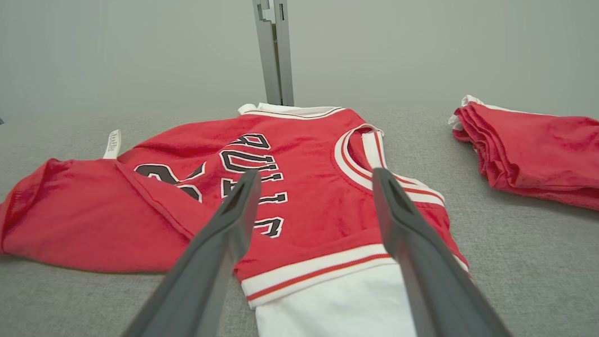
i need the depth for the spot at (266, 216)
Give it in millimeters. Around 250 millimeters
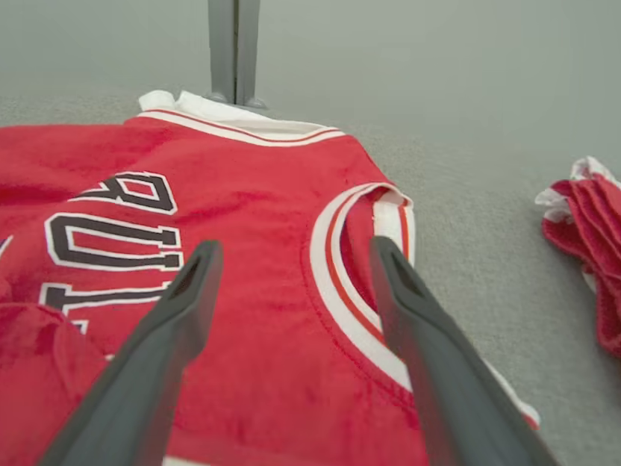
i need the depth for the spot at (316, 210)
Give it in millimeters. Around 218 millimeters
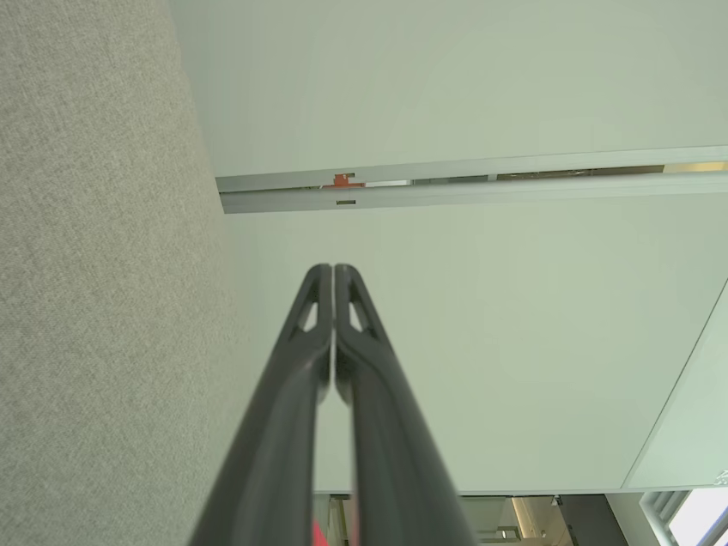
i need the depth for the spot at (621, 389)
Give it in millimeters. Around 973 millimeters
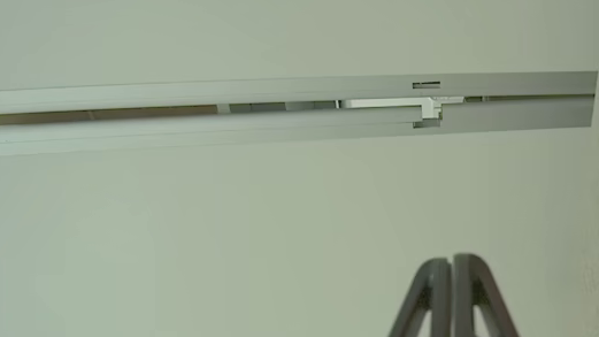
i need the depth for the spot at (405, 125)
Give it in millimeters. Around 735 millimeters
